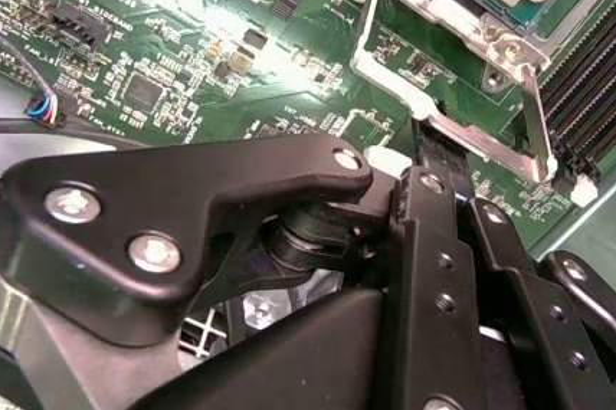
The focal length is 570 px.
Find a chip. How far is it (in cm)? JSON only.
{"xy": [144, 94], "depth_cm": 20.1}
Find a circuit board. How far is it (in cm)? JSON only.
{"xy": [195, 61], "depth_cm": 19.6}
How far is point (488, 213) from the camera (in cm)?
12.9
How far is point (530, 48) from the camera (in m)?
0.192
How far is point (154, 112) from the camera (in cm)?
20.5
